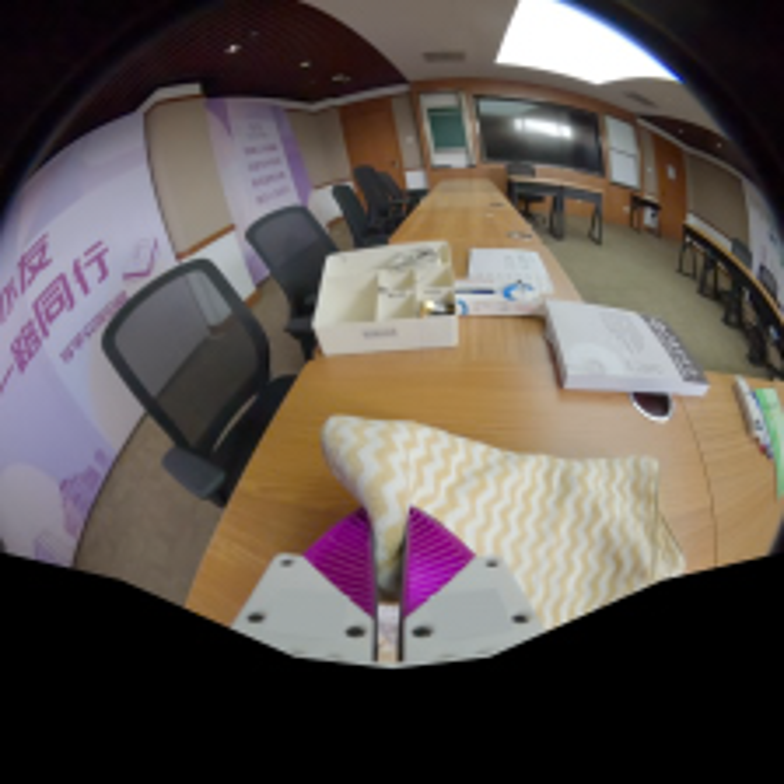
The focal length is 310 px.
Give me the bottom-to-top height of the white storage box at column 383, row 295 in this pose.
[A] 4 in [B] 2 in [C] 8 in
A

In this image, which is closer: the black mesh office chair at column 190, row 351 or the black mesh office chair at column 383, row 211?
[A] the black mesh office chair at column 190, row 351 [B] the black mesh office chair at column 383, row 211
A

